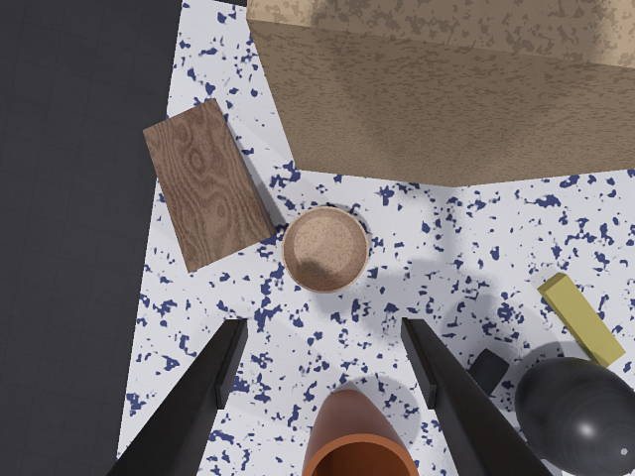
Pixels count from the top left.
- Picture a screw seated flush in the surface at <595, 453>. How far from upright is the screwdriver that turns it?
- 23°
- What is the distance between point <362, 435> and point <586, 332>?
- 188 millimetres
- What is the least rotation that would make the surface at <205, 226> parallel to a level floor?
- 22°
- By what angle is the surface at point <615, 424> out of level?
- 23°
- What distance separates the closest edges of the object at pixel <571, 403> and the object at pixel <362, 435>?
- 83 millimetres
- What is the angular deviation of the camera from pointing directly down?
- 6°
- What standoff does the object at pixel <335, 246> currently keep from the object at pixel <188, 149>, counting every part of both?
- 7 millimetres
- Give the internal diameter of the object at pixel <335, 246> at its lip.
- 55 millimetres
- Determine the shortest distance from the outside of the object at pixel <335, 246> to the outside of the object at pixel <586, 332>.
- 134 millimetres
